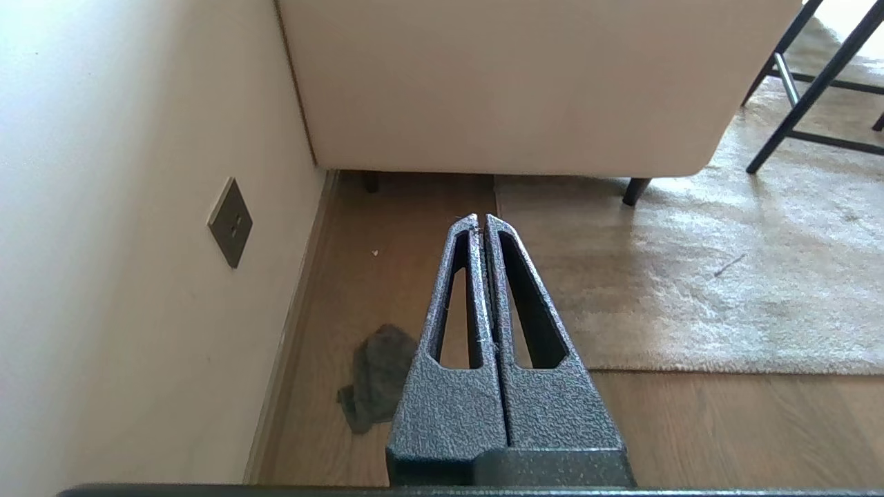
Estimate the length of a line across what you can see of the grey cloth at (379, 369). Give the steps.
Actual span ≈ 21.3 cm
Edge pixels: (353, 433), (397, 327)
Span in the image = √((397 - 353)² + (433 - 327)²) = 115 px
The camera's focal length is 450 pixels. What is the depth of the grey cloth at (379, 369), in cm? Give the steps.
Distance from the camera = focal length · actual span / span in the image = 450 · 21.3 / 115 = 83.3 cm
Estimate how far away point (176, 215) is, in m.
0.448
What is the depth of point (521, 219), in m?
1.075
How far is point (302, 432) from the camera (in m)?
0.760
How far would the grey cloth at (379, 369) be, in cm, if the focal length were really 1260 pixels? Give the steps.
Distance from the camera = focal length · actual span / span in the image = 1260 · 21.3 / 115 = 233.4 cm
